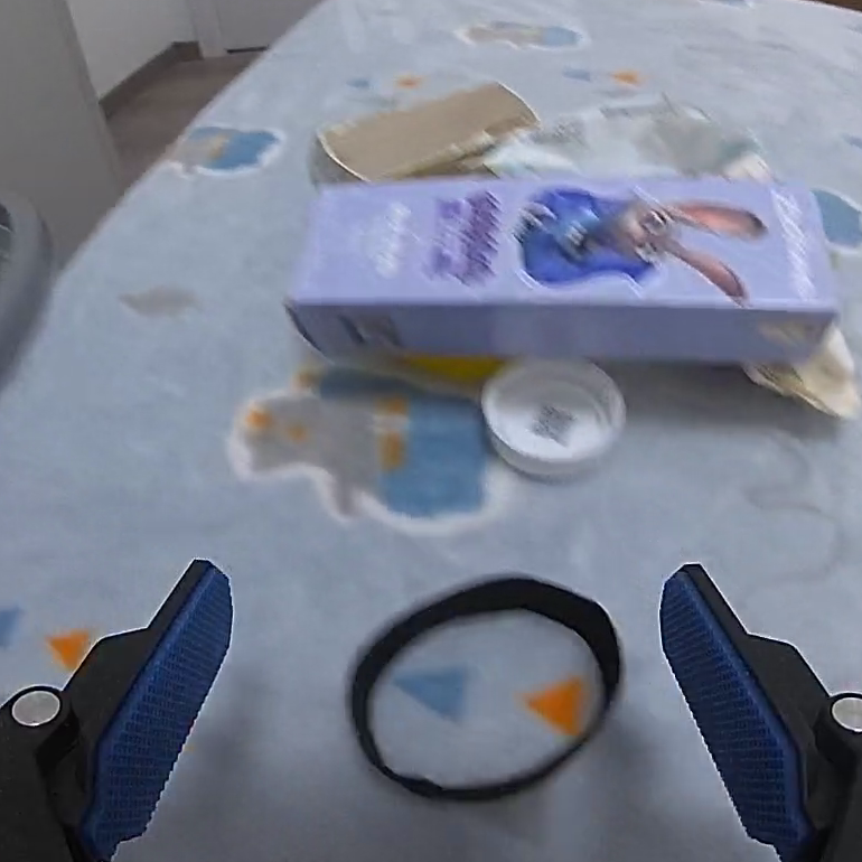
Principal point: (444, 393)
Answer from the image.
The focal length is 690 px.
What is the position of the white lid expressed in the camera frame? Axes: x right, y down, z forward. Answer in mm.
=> 32, 8, 204
